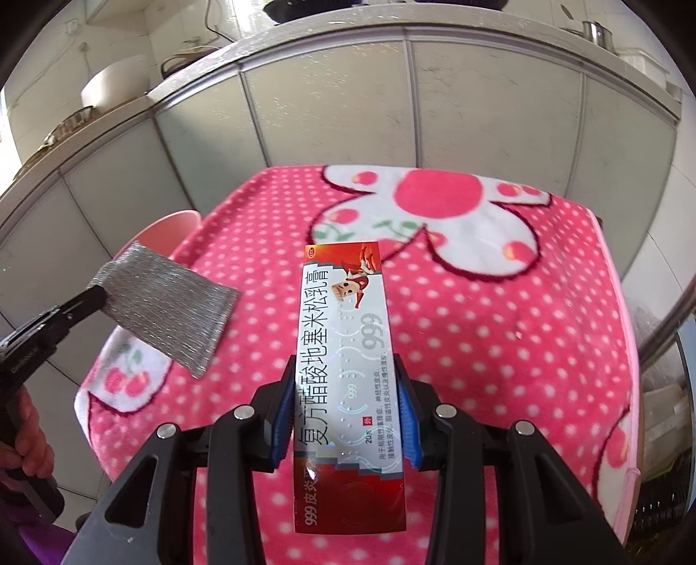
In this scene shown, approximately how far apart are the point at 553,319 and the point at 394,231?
16.3 cm

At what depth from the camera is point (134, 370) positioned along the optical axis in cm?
18.2

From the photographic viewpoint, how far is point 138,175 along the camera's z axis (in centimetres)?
56.1

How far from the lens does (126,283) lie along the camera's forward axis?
0.163 meters

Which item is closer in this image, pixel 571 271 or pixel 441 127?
pixel 571 271

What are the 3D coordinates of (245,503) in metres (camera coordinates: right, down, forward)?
(-0.023, 0.047, 0.044)

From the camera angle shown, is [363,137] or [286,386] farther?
[363,137]

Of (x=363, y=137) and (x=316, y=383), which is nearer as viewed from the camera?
(x=316, y=383)

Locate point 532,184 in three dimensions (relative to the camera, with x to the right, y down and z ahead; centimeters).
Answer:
(43.6, -26.0, 47.7)

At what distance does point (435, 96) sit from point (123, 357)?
0.651 meters

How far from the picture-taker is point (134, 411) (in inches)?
6.08

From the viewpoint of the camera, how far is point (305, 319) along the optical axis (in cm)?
11.3

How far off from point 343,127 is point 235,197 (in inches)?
13.53

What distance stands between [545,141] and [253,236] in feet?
2.000

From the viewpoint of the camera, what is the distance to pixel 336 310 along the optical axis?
0.374 ft

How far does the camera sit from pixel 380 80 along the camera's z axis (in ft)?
1.360

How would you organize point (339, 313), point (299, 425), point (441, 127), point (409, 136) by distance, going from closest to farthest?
1. point (299, 425)
2. point (339, 313)
3. point (441, 127)
4. point (409, 136)

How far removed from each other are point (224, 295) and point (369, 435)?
18.4 cm

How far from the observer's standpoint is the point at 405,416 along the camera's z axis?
0.084 meters

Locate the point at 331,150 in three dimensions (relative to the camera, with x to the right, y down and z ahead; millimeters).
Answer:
(-35, -347, 571)

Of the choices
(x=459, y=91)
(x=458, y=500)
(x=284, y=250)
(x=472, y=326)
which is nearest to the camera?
(x=458, y=500)

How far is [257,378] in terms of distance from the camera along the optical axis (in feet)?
0.554

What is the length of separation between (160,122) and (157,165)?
148 mm
